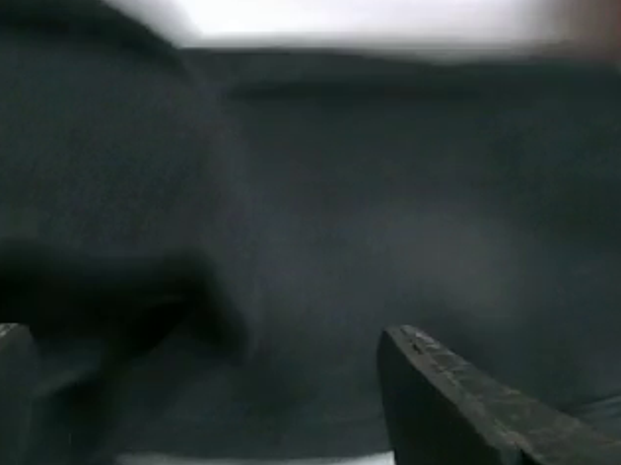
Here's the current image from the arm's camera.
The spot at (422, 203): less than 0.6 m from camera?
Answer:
Yes
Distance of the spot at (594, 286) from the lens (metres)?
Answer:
0.363 m
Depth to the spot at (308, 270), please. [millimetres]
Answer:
293 mm
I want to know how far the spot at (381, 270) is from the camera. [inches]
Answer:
12.3 in
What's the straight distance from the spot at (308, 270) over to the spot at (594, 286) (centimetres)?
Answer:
14.7 cm
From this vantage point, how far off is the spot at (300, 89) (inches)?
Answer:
12.6 in
